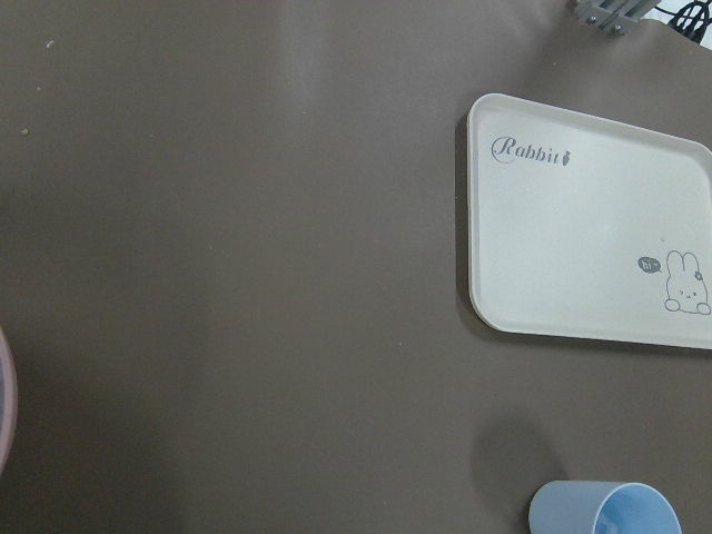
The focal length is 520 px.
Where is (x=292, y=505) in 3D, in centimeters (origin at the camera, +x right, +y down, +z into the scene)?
(-4.4, 16.2, 35.5)

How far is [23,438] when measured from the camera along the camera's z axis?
12.43 inches

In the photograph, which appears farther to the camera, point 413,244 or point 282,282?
point 413,244

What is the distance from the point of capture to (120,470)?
0.328 m

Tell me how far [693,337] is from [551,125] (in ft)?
0.813

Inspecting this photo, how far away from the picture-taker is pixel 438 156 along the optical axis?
0.456 metres

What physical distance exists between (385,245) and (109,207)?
206 mm

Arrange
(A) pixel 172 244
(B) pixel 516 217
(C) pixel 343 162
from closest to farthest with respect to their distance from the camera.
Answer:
(A) pixel 172 244 < (C) pixel 343 162 < (B) pixel 516 217

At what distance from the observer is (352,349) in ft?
1.288

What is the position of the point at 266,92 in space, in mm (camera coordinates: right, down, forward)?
(-73, -143, 418)

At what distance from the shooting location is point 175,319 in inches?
14.11

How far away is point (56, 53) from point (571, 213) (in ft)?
1.466

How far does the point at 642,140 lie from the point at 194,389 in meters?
0.495

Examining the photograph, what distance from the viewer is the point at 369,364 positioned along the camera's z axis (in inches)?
15.53

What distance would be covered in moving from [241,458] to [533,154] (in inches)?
14.44

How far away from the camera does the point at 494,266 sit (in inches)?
17.59

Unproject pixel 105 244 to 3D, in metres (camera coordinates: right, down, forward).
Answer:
(-0.173, -0.018, 0.355)

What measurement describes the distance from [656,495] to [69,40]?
1.731 ft

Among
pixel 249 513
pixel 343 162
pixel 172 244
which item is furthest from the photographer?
pixel 343 162

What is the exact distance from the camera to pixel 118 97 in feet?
1.249

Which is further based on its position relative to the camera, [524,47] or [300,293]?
[524,47]

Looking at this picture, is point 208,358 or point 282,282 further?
point 282,282

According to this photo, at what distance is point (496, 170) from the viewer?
18.50 inches
